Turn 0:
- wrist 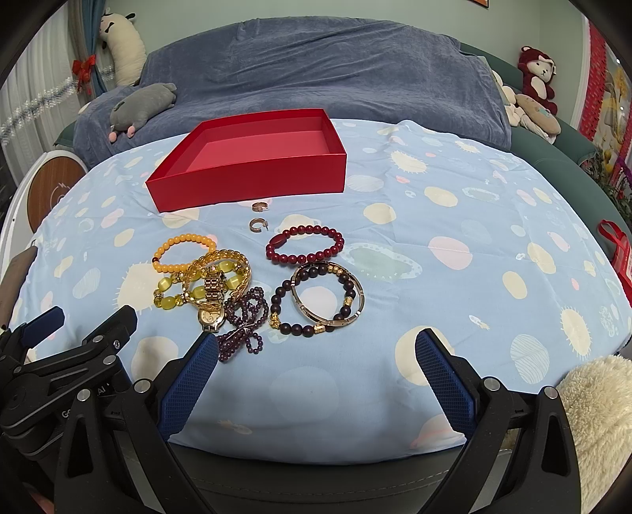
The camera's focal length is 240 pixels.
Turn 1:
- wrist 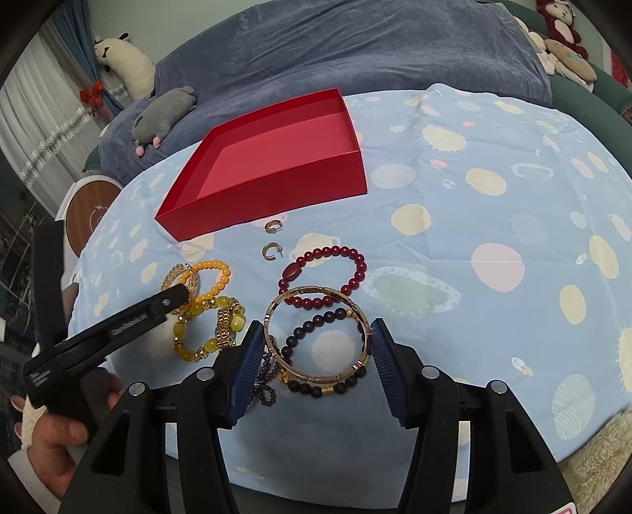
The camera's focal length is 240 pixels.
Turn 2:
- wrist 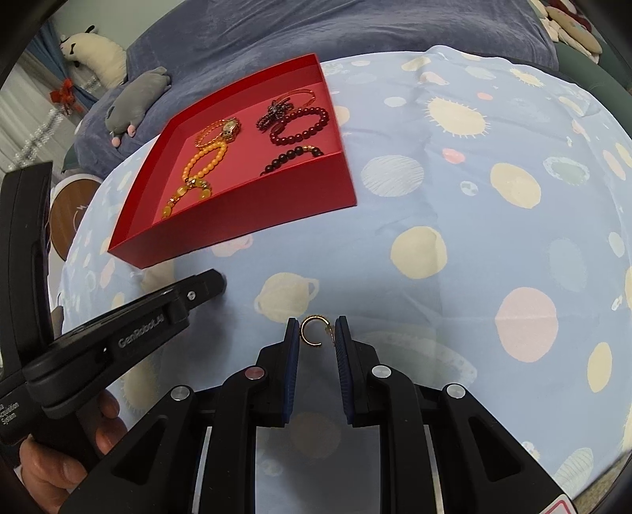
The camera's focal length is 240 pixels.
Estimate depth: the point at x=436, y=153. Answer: 16.4 cm
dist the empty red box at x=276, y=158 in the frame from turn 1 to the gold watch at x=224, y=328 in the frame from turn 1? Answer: 24.7 cm
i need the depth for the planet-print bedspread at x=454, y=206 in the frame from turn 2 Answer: 14.4 cm
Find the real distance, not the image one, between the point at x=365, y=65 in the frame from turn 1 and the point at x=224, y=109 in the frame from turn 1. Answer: 60.4 cm
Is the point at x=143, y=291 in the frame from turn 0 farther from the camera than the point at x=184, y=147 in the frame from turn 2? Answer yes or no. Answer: no
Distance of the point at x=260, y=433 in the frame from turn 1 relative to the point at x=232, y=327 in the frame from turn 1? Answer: 8.7 cm
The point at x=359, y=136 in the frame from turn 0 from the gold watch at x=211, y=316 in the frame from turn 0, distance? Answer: 41.0 cm
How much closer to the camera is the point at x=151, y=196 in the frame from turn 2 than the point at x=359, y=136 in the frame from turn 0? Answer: 16.6 cm
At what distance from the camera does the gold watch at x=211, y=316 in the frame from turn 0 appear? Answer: 17.1 cm
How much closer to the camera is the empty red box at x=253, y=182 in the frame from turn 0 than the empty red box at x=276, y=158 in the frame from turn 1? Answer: 6.5 cm
